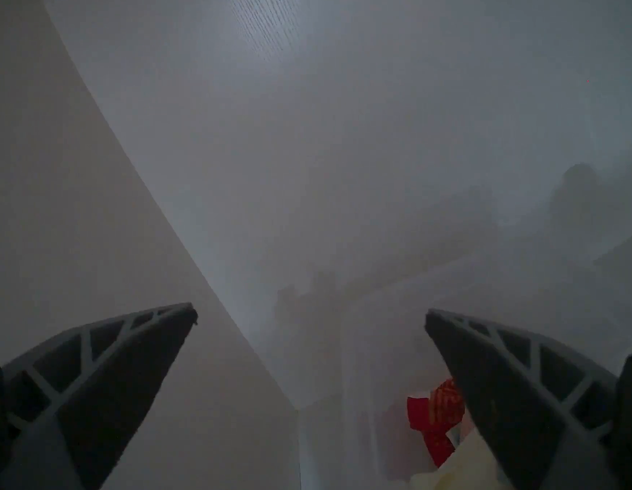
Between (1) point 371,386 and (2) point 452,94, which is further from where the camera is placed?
(1) point 371,386

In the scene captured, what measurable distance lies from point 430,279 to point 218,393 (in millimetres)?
389

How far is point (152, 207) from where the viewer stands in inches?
19.70

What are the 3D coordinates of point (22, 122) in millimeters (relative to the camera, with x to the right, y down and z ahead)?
(-297, -119, 303)

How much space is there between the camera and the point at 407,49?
479 millimetres

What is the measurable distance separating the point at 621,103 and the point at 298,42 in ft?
1.923

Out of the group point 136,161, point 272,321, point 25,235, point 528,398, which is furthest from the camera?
point 272,321

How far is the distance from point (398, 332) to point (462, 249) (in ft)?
0.617

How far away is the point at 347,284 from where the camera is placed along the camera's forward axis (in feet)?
1.989

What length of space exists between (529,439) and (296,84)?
49.8cm

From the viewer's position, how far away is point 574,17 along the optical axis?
479 millimetres

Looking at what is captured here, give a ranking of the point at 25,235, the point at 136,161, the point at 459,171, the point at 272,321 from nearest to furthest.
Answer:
the point at 25,235 → the point at 136,161 → the point at 459,171 → the point at 272,321

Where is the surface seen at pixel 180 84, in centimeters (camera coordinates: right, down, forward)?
(-19.1, -22.3, 46.3)

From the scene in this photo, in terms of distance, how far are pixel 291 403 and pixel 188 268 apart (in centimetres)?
34.4

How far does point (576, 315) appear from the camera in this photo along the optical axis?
57.1 cm

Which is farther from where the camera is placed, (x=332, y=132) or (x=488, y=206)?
(x=488, y=206)

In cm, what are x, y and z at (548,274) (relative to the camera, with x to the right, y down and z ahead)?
(44.4, 6.0, 64.6)

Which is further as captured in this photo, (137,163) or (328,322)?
(328,322)

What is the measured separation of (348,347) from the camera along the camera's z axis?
650 millimetres

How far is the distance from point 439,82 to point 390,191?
0.595 ft

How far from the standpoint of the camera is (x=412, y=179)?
55.2 cm

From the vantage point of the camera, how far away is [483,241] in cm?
60.6

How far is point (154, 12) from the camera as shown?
42.4 centimetres
